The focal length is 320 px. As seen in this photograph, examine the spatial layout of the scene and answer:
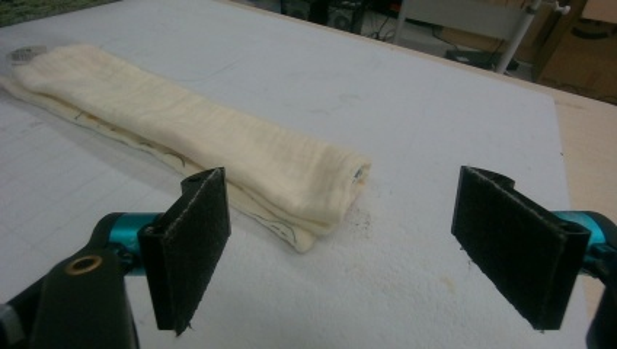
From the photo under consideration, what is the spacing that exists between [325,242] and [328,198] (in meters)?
0.030

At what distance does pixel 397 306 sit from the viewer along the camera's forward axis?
163mm

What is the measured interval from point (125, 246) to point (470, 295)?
171 mm

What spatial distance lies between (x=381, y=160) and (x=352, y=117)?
6.2 cm

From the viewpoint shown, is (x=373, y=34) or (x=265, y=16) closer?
(x=265, y=16)

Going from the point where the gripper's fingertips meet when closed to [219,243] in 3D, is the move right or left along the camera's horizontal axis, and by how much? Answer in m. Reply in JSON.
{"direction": "left", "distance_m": 0.036}

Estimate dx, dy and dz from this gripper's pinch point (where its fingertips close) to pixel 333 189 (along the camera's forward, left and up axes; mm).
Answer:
(66, -6, -2)

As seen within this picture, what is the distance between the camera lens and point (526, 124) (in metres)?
0.311

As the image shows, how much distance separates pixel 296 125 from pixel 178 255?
8.33 inches

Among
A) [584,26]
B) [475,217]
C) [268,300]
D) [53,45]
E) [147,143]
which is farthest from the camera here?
[584,26]

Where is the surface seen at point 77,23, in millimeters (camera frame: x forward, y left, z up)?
(390, 286, 187)

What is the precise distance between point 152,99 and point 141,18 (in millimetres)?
255

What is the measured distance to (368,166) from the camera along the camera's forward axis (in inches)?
7.88

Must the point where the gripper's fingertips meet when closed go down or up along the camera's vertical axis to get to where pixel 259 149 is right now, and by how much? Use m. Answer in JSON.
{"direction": "up", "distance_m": 0.024}

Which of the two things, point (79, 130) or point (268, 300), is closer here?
point (268, 300)

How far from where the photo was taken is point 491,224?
0.084 metres

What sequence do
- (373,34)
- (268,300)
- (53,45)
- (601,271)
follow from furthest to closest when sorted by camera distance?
(373,34), (53,45), (268,300), (601,271)

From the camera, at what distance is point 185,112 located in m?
0.235

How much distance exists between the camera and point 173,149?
0.207 metres

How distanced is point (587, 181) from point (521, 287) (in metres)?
0.255

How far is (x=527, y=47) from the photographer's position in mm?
2122

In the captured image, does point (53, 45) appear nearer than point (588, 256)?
No

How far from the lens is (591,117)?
1.120 feet

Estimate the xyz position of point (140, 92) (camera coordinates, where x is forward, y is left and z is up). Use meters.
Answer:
(0.254, 0.135, 0.066)

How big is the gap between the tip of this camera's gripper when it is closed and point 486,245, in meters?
0.050

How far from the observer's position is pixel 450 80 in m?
0.366

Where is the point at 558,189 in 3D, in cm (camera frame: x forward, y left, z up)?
(24.3, -19.4, -1.2)
